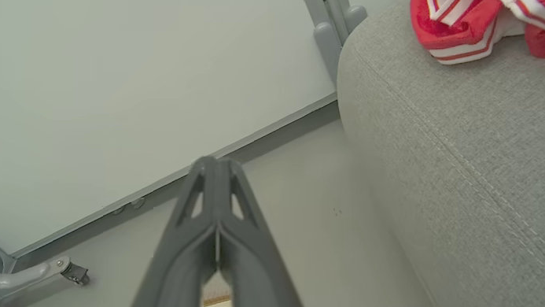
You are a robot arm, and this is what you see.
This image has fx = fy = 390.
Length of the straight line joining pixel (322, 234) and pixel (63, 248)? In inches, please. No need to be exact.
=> 28 in
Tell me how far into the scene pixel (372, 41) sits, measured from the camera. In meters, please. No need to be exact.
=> 0.44 m
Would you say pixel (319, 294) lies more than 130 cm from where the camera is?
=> nope
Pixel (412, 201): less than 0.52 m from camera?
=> yep
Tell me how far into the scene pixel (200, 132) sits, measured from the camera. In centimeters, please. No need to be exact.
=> 85 cm
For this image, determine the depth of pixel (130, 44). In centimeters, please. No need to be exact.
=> 71 cm
